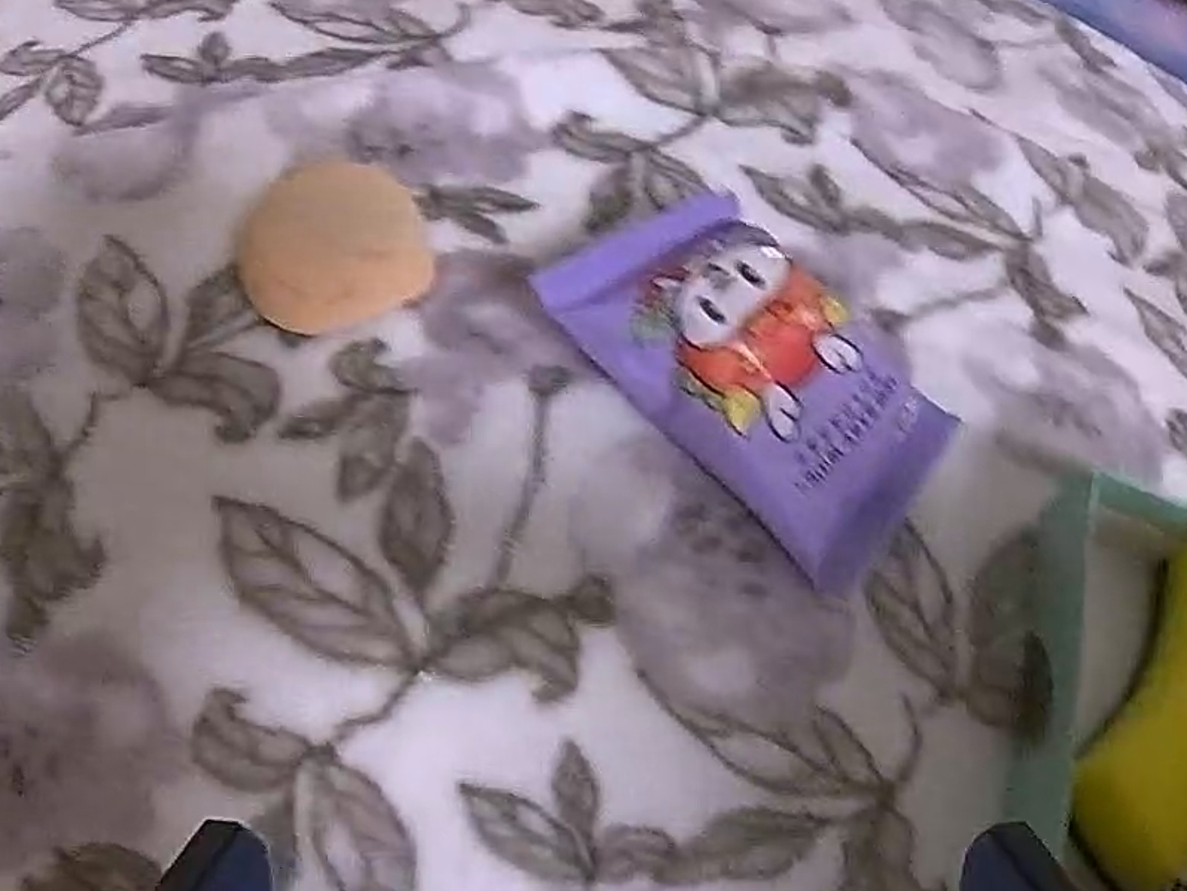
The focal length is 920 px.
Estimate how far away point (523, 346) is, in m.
0.226
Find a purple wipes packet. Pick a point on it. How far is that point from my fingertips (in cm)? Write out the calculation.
Where the fingertips would meet: at (608, 819), depth ≈ 13.1 cm
Purple wipes packet: at (717, 334), depth ≈ 20.3 cm
Ahead = object depth − fingertip depth = 20.3 − 13.1 = 7.2 cm
Right of the fingertips ≈ 2.5 cm
Down from the fingertips ≈ -9.1 cm
Total distance = √(ahead² + right² + down²) = √(7.2² + 2.5² + (-9.1)²) = 11.9 cm
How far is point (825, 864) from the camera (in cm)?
19.5
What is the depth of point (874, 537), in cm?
21.3
